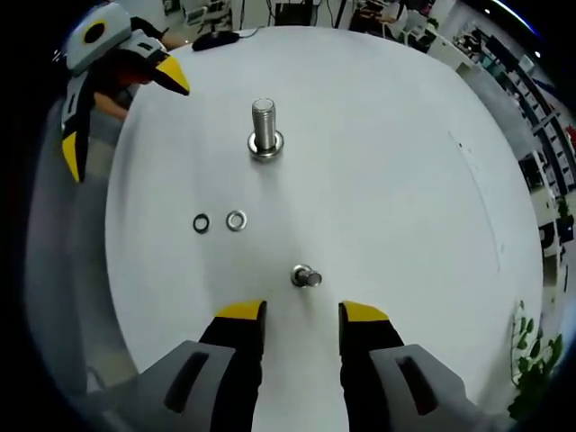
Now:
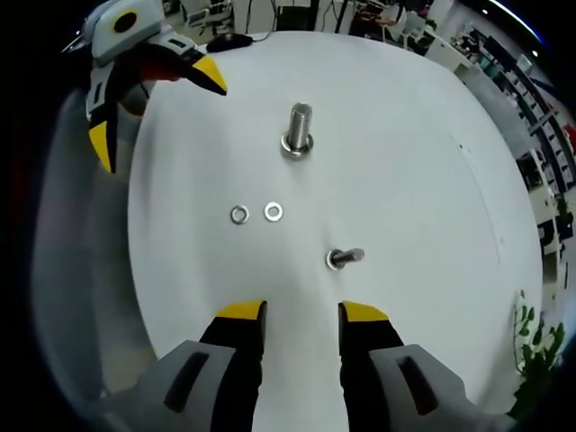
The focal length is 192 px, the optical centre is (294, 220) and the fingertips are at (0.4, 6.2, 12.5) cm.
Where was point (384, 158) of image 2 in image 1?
[371, 158]
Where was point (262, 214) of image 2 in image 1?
[225, 223]
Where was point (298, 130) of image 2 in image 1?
[263, 130]
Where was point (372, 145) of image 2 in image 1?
[357, 143]
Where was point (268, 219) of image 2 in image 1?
[231, 228]
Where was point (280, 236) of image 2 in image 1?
[245, 244]
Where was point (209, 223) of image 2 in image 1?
[173, 232]
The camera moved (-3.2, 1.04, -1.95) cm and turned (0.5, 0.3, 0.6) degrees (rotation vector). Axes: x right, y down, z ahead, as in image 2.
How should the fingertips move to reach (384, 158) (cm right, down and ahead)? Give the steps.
In image 1: (371, 158)
Lens distortion: too large to triangulate
Depth by eye ≈ 22.1 cm
Right of the camera ≈ 11.7 cm
Down from the camera ≈ -8.0 cm
From the fingertips = (right, down, depth) − fingertips = (11.7, -8.0, 22.1) − (0.4, 6.2, 12.5) = (11.3, -14.2, 9.6) cm
Between the fingers? no
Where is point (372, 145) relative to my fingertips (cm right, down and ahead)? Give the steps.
In image 1: (357, 143)
Lens distortion: too large to triangulate
Depth by eye ≈ 22.5 cm
Right of the camera ≈ 10.2 cm
Down from the camera ≈ -9.9 cm
From the fingertips = (right, down, depth) − fingertips = (10.2, -9.9, 22.5) − (0.4, 6.2, 12.5) = (9.8, -16.1, 10.0) cm
Between the fingers? no
